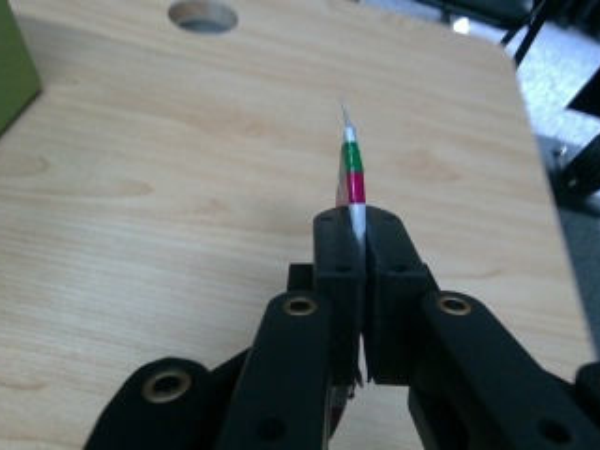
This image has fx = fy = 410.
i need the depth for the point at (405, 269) ~0.080 m
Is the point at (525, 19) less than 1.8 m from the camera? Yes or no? yes
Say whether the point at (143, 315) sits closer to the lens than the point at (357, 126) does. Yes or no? yes
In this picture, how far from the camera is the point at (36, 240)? ~0.177 m
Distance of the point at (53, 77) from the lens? ~0.236 m
